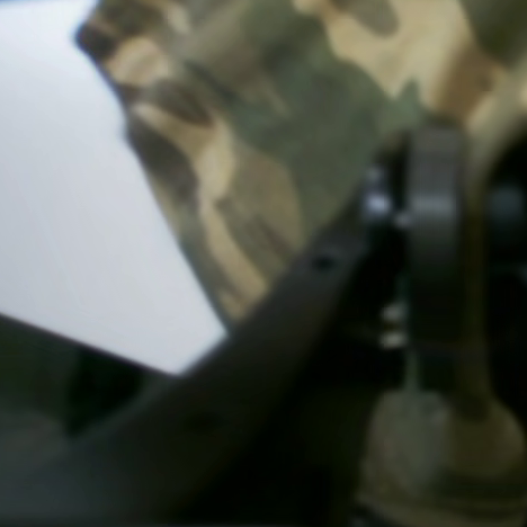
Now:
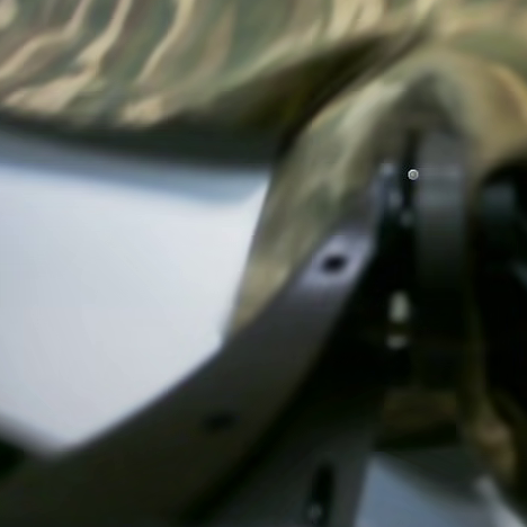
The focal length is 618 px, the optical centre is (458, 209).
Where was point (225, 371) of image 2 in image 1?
on the gripper
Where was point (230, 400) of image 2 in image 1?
on the gripper
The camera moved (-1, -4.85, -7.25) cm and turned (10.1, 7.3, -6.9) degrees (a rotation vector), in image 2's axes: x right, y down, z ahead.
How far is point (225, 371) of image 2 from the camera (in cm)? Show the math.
In image 1: it moves with the camera, so can't triangulate
Depth by eye ~ 6.5 cm
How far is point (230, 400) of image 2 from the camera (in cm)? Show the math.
In image 1: it moves with the camera, so can't triangulate
Depth by eye ~ 6.1 cm
